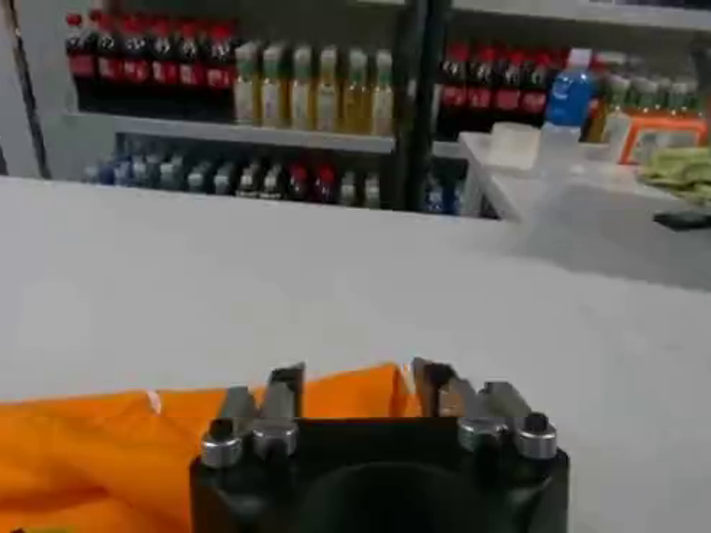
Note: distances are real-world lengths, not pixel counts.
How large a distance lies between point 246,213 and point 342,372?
11.98 inches

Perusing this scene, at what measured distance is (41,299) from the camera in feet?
1.25

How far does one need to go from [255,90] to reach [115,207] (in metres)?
0.80

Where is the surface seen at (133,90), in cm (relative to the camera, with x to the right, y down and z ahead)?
(-59.3, -47.0, 127.9)

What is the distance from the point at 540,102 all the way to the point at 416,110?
357 mm

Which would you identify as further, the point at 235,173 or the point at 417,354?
the point at 235,173

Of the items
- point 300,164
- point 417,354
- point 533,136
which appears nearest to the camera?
point 417,354

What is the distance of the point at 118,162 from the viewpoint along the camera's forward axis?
1.42m

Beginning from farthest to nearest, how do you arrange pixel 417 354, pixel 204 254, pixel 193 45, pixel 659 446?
pixel 193 45, pixel 204 254, pixel 417 354, pixel 659 446

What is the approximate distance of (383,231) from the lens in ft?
1.84

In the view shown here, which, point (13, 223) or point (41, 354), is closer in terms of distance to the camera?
point (41, 354)

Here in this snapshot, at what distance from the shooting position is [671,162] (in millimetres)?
895

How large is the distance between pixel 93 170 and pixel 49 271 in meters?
1.08

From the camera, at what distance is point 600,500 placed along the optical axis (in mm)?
254

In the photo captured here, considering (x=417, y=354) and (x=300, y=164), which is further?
(x=300, y=164)

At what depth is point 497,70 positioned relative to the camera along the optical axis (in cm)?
125.4

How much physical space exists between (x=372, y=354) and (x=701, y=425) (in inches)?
8.77

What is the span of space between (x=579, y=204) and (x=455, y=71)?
0.67 metres

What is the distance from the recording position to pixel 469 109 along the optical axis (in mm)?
1278

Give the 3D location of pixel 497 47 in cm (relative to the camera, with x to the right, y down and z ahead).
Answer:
(37.8, -58.3, 128.5)

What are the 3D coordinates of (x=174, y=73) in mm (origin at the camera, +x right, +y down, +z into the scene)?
(-469, -499, 1240)

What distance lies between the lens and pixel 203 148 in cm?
152.8

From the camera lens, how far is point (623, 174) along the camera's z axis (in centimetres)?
91.8
